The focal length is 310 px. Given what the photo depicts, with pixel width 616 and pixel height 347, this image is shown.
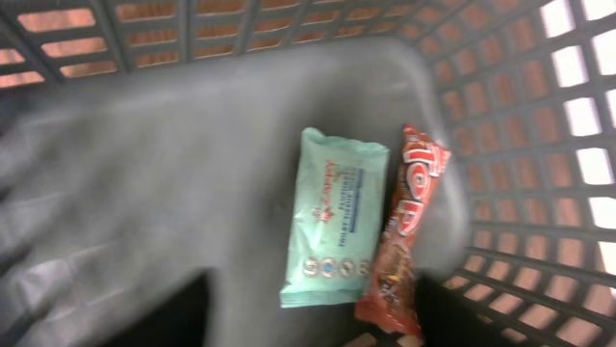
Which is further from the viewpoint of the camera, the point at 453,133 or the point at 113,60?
the point at 453,133

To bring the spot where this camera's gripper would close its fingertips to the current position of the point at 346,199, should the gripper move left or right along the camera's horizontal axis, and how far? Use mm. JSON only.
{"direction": "right", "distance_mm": 29}

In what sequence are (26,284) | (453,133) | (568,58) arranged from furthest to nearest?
1. (453,133)
2. (568,58)
3. (26,284)

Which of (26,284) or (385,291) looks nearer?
(26,284)

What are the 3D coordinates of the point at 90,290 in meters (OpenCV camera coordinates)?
(-0.135, 0.072, 0.190)

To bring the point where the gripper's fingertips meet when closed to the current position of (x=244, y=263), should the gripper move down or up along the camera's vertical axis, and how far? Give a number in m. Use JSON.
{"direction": "down", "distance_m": 0.031}

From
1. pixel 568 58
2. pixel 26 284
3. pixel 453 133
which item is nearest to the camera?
pixel 26 284

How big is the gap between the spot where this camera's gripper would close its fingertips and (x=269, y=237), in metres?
0.142

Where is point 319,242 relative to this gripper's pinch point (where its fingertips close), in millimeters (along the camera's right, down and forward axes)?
(7, 16, 132)

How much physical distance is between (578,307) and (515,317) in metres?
0.039

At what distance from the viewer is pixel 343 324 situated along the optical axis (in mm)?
250

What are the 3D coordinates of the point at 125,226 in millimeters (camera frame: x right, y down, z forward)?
(-119, 33, 199)

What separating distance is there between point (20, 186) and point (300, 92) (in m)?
0.189

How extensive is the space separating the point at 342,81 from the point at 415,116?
8.0 cm

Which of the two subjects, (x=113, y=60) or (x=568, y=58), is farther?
(x=568, y=58)

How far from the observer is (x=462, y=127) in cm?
28.5

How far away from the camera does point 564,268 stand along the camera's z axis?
0.752ft

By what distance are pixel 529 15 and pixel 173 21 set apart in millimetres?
234

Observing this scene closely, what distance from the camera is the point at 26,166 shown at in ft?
0.592

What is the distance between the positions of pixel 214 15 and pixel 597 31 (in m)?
0.231

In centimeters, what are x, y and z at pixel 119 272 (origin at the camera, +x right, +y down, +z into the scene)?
(-12.1, 6.2, 19.7)

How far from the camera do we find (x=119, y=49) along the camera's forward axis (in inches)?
6.85

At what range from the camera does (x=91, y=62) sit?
17.6 cm

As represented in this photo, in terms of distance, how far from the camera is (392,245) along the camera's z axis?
249mm

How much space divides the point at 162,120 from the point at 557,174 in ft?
0.948

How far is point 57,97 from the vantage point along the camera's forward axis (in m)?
0.184

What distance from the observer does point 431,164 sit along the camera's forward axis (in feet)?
0.891
